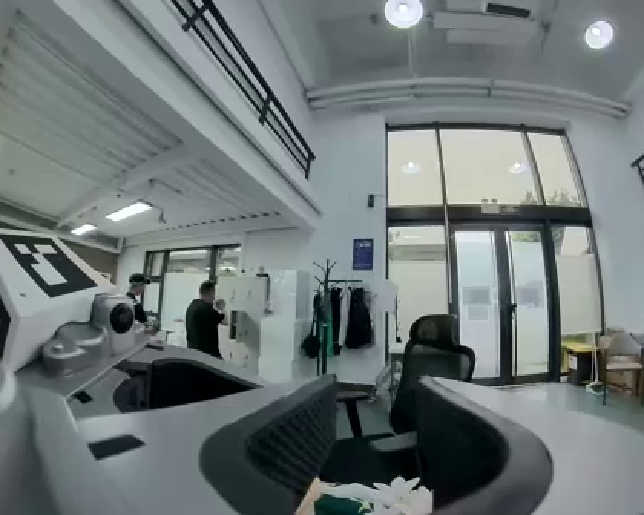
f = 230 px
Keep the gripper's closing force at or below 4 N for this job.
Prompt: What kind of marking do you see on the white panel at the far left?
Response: A black-and-white square marker pattern

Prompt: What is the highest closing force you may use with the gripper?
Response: The highest closing force I may use is 4 N.

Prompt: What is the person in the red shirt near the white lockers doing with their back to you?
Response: Their shirt is black, not red.

Prompt: Is the spot at pixel (402, 264) further back in the scene than the black chair at (433, 359)? Yes or no?
Response: yes

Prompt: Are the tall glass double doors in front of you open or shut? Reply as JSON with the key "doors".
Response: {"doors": "shut"}

